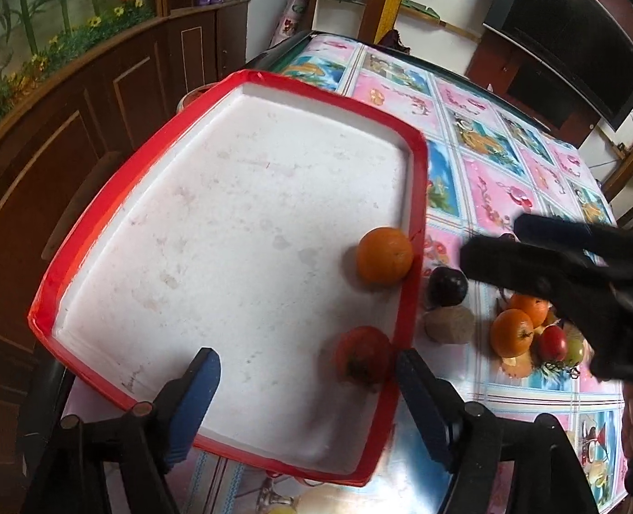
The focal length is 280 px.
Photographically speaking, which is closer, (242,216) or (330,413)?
(330,413)

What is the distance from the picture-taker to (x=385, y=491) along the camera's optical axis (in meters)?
0.113

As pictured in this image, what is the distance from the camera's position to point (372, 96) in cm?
32.8

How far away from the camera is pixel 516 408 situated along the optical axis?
0.148m

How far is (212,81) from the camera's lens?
3.796 feet

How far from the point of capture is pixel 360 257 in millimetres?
165

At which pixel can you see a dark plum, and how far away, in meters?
(446, 287), 0.169 meters

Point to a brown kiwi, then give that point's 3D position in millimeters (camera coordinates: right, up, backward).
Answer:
(449, 324), at (80, -39, -153)

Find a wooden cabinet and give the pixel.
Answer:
[59, 118]

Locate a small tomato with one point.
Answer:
(552,342)

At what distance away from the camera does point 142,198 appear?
6.80 inches

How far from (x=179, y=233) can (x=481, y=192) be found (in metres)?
0.288

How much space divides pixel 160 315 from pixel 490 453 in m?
0.160

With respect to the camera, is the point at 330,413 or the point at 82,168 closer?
the point at 330,413

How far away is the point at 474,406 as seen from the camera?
0.069 m

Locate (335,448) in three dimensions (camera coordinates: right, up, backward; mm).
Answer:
(11, -99, -122)

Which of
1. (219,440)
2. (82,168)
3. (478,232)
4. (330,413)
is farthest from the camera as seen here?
(82,168)

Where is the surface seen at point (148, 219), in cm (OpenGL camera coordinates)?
(-11.2, 2.7, -16.5)

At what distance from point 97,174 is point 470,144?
79.7 centimetres

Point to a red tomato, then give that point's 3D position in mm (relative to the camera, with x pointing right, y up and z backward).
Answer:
[363,362], at (23, -50, -126)

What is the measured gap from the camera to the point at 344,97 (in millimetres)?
246

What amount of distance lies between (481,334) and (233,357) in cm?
17.0
